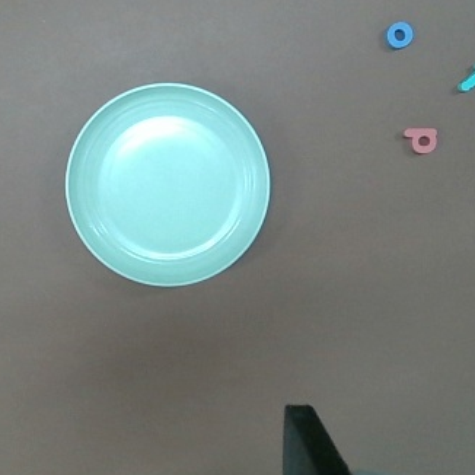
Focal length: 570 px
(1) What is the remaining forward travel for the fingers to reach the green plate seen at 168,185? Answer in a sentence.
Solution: Along where the gripper points, the separation between its tips and the green plate seen at 168,185 is 40.6 centimetres.
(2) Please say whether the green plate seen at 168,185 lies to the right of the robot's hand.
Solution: yes
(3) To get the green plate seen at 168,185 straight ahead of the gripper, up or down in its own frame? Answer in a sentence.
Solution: In the gripper frame, pointing straight at the green plate seen at 168,185 requires the gripper to move up.
